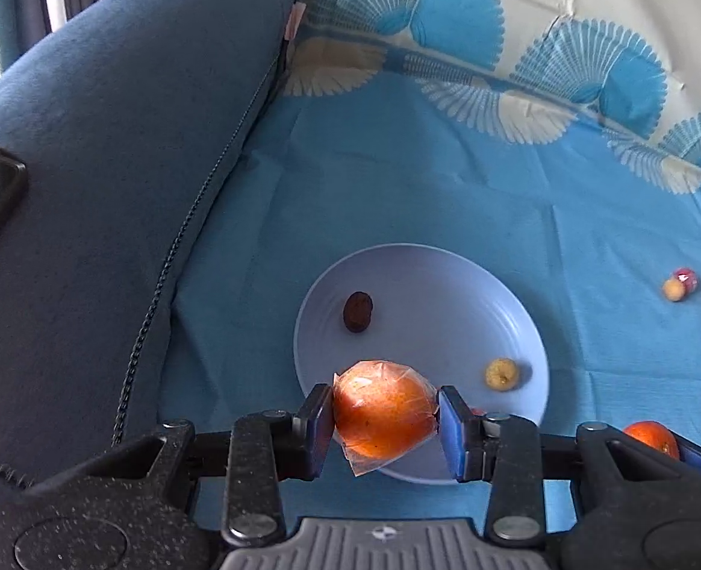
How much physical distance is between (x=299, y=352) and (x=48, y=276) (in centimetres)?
17.0

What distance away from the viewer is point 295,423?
0.340 feet

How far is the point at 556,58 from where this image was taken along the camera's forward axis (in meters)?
0.531

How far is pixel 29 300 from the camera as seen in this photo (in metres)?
0.176

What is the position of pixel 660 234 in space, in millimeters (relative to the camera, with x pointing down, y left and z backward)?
(-69, -412, -493)

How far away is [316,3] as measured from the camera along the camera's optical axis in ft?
1.700

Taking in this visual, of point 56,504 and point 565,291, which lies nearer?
point 56,504

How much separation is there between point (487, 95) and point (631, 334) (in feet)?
1.254

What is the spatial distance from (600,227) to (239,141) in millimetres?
424

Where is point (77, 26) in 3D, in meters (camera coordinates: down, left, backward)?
(-0.210, 0.230, -0.271)

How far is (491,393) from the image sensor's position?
327 millimetres

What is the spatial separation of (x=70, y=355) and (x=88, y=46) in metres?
0.222

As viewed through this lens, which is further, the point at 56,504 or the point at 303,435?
the point at 303,435

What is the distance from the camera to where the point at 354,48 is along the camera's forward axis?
56.1 centimetres

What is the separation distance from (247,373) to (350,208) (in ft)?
0.637

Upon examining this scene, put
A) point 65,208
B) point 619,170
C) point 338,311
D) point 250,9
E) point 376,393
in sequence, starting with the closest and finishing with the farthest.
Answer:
point 376,393, point 65,208, point 338,311, point 250,9, point 619,170

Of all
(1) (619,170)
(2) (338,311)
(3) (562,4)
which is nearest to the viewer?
(2) (338,311)

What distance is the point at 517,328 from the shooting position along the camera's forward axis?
35.1 cm

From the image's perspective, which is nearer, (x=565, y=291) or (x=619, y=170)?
(x=565, y=291)

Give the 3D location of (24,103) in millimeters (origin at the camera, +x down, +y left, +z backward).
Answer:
(-110, 205, -206)

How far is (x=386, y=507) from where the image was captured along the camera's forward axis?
27.1cm

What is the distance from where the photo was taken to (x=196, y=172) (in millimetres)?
340

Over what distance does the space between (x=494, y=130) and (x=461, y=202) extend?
16.6 centimetres
